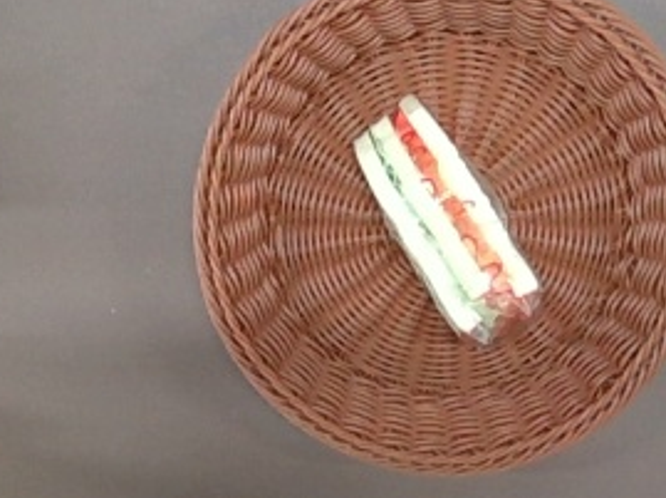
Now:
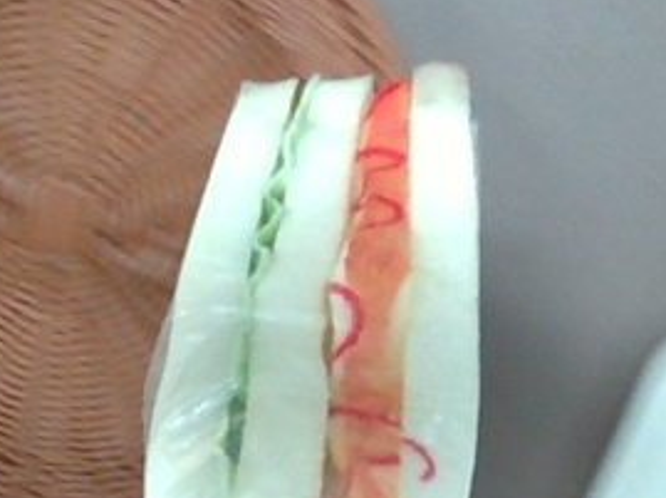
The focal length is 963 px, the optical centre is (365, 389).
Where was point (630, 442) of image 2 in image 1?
out of view
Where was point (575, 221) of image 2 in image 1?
out of view
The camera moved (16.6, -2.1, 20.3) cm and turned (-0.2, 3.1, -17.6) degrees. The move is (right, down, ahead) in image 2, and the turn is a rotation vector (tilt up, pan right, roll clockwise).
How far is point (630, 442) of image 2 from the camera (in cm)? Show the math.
Same point in image 1: out of view, so can't triangulate
Estimated depth ~ 40.2 cm
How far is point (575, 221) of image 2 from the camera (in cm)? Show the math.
Same point in image 1: out of view, so can't triangulate
Estimated depth ~ 38.4 cm
